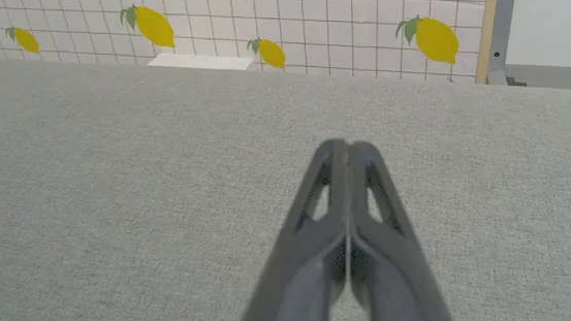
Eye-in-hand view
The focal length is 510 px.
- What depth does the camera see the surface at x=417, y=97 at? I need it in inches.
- 17.4 inches.
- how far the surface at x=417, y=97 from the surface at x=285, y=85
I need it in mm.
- 122 millimetres.
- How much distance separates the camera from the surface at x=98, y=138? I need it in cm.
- 41.8 centimetres.
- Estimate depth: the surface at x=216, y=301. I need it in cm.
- 27.9 centimetres.
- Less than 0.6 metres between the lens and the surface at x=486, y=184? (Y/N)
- Y.
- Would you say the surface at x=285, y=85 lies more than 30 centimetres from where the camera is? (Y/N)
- Y.
